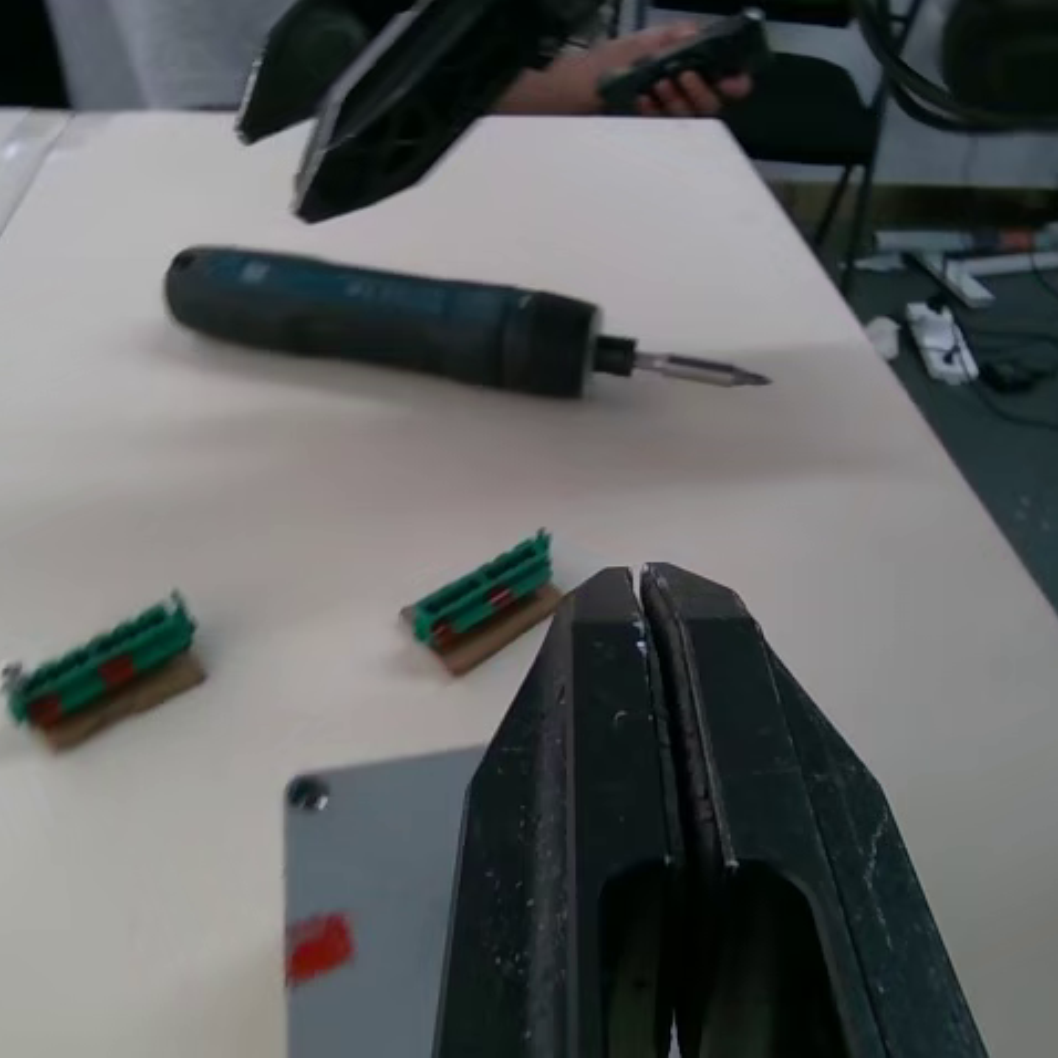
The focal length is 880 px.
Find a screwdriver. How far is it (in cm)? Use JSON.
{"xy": [468, 333], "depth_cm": 31.0}
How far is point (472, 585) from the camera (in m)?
0.242
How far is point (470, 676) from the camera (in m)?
0.239
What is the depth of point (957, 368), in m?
1.403
